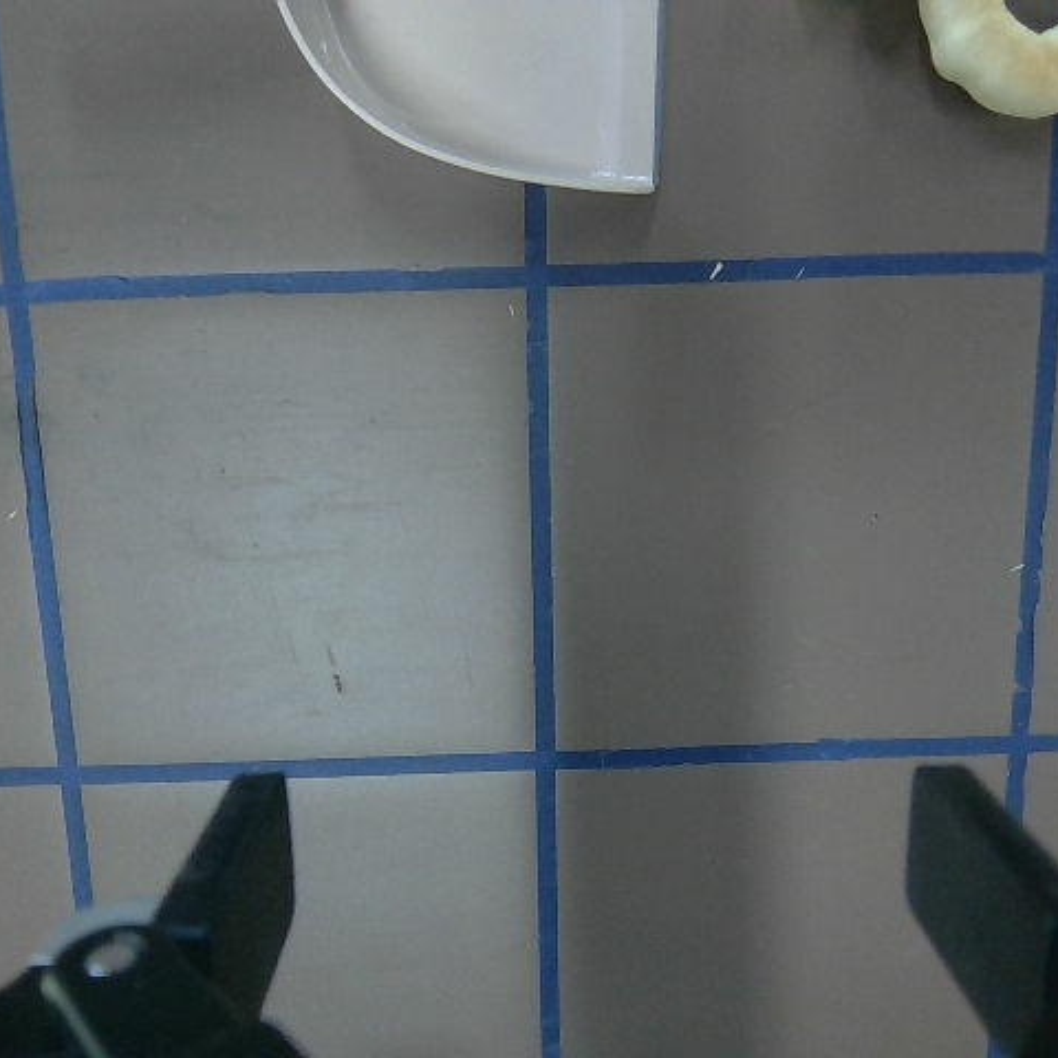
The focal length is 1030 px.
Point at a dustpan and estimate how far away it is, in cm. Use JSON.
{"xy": [519, 89], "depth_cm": 45.4}
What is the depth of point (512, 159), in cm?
45.7
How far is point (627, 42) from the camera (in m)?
0.45
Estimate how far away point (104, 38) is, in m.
0.45
